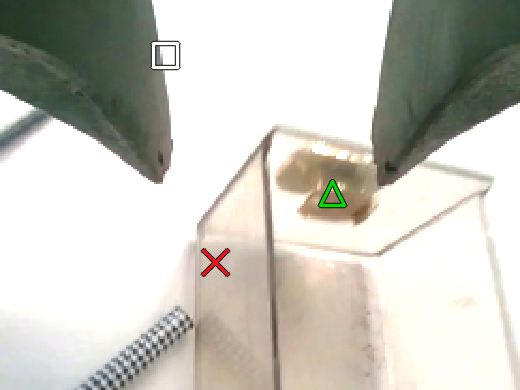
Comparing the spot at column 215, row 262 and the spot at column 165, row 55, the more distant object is the spot at column 165, row 55.
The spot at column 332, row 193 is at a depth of nineteen centimetres.
